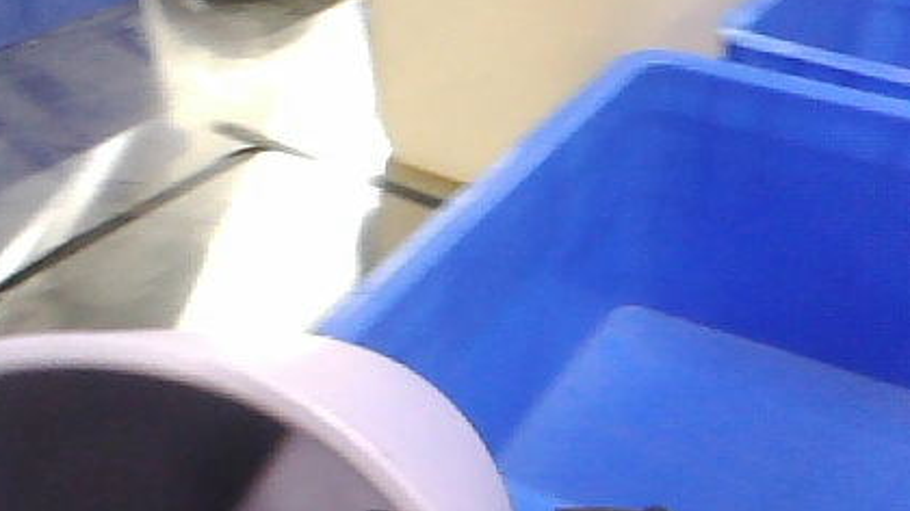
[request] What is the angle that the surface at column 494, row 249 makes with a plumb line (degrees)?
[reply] 1 degree
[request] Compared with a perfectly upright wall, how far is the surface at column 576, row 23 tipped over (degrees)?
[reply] 4 degrees
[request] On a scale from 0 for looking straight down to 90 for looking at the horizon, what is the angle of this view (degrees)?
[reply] 56 degrees
